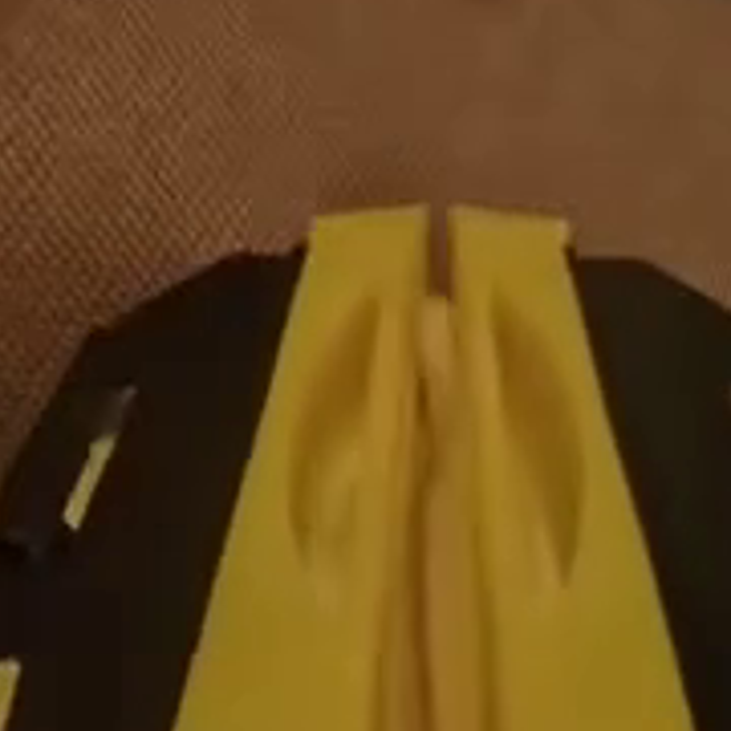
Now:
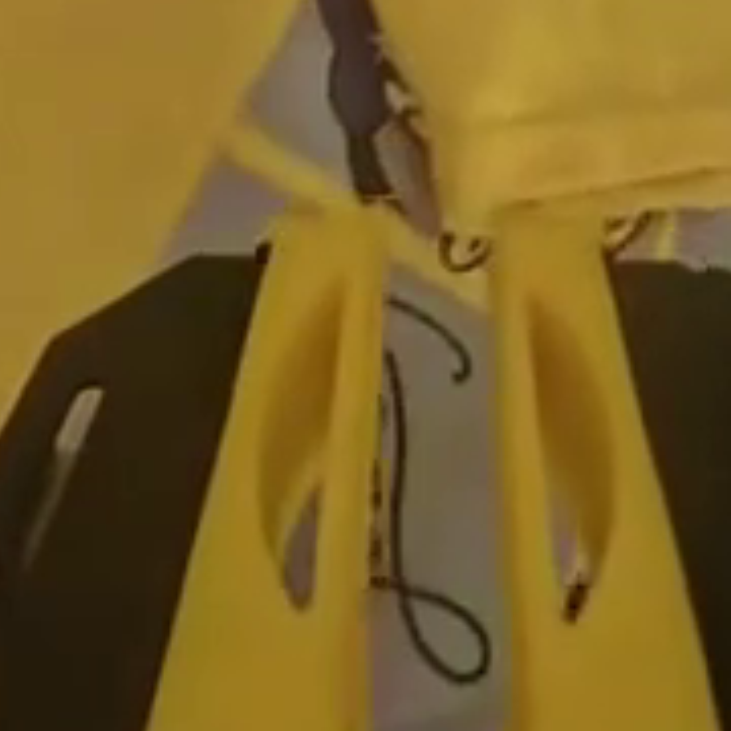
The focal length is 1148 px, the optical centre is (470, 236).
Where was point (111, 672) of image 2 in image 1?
on the gripper
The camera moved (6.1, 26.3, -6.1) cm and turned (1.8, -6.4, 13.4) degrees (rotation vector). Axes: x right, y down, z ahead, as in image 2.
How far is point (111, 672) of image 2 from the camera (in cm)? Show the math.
In image 1: it moves with the camera, so can't triangulate
Depth by eye ≈ 7.4 cm
